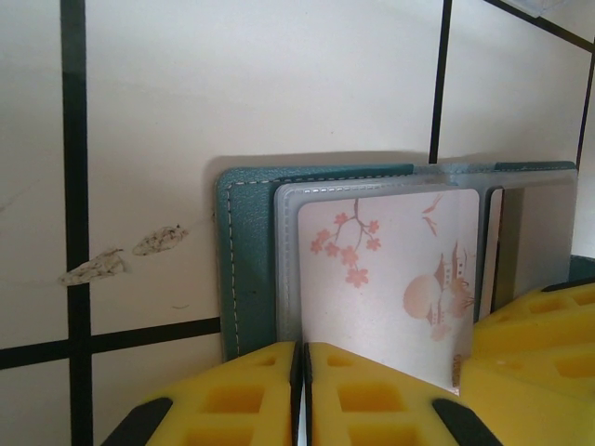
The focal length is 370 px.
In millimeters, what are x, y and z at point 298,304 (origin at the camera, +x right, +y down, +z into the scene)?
(1, 20, 92)

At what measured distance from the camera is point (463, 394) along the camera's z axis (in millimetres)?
111

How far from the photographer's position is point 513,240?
0.412 ft

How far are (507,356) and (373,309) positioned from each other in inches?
1.85

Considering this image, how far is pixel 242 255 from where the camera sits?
0.282 feet

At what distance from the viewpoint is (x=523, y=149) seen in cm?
14.4

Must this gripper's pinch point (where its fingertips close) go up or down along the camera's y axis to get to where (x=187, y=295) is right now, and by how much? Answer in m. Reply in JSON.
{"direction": "up", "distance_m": 0.018}

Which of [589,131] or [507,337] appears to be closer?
[507,337]

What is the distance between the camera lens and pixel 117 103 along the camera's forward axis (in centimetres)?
7.1

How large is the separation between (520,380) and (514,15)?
0.401 feet

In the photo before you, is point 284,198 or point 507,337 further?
point 507,337

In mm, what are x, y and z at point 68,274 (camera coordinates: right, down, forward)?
(-44, 10, 71)

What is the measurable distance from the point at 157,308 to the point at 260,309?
0.078 ft

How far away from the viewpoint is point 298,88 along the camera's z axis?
0.090 m

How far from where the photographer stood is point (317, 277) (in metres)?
0.092

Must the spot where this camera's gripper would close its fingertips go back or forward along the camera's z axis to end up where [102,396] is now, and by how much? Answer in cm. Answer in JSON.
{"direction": "back", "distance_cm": 1.7}

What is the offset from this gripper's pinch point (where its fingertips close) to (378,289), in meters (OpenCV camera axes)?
(0.021, -0.017, 0.005)

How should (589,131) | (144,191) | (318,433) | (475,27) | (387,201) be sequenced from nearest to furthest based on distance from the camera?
1. (318,433)
2. (144,191)
3. (387,201)
4. (475,27)
5. (589,131)

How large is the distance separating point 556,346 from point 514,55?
0.101 metres

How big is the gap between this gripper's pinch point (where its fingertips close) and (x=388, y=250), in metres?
0.036

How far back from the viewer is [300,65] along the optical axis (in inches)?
3.54

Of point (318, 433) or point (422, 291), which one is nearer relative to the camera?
point (318, 433)

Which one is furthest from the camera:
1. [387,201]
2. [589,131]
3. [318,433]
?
[589,131]

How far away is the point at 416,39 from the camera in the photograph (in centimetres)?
10.8

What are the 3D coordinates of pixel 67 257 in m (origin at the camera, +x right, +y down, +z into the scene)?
(-0.044, 0.006, 0.070)

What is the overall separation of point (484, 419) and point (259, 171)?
3.62 inches

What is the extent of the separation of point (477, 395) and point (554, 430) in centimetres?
2.3
